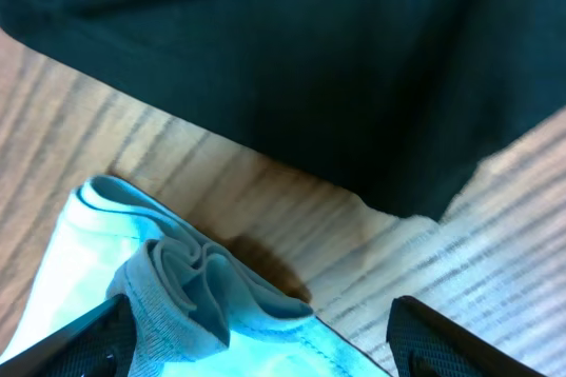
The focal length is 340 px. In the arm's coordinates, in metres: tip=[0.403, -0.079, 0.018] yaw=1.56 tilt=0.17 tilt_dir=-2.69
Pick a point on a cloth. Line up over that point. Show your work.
Cloth: pixel (225, 328)
Spot straight below the gripper: (266, 280)
Error right in the picture ~ -0.011 m
Error up in the picture ~ -0.007 m
Picture right, in the arm's axes = (cos(yaw), sin(yaw)) = (cos(1.56), sin(1.56)) = (0.011, 1.000)
Picture up, in the arm's axes = (-sin(yaw), cos(yaw)) = (-1.000, 0.011)
Move = error right * picture right + error up * picture up = -0.011 * (0.011, 1.000) + (-0.007) * (-1.000, 0.011) = (0.007, -0.011) m
Goal = tip + move = (0.403, -0.079) + (0.007, -0.011) = (0.410, -0.090) m
Length of the move = sqrt(0.007**2 + (-0.011)**2) = 0.013 m
Already lined up (within 0.02 m)? 0.013 < 0.02, so yes
